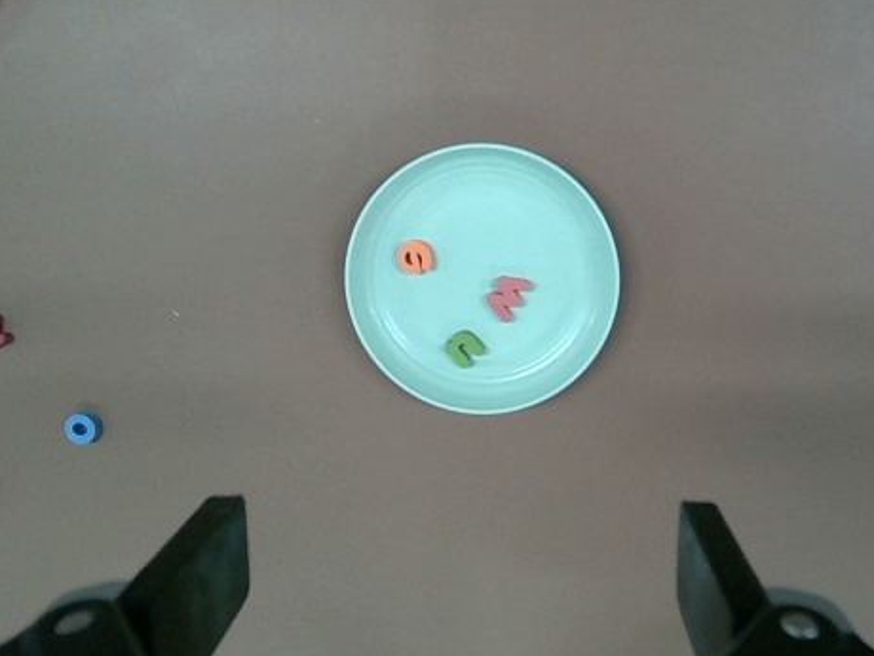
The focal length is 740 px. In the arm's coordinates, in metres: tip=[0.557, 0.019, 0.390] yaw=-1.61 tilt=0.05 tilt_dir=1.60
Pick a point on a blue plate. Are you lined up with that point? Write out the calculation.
Blue plate: at (498, 210)
Where the gripper would land: (525, 268)
Error right in the picture ≈ -0.019 m
Error up in the picture ≈ 0.043 m
Picture right, in the arm's axes = (cos(yaw), sin(yaw)) = (cos(-1.61), sin(-1.61)) = (-0.039, -0.999)
Picture up, in the arm's axes = (-sin(yaw), cos(yaw)) = (0.999, -0.039)
Move = error right × picture right + error up × picture up = -0.019 × (-0.039, -0.999) + 0.043 × (0.999, -0.039) = (0.044, 0.017) m
Target = tip + move = (0.557, 0.019) + (0.044, 0.017) = (0.601, 0.036) m
Length of the move = √(0.044² + 0.017²) = 0.047 m
Lined up (within 0.02 m)? 0.047 ≥ 0.02, so no
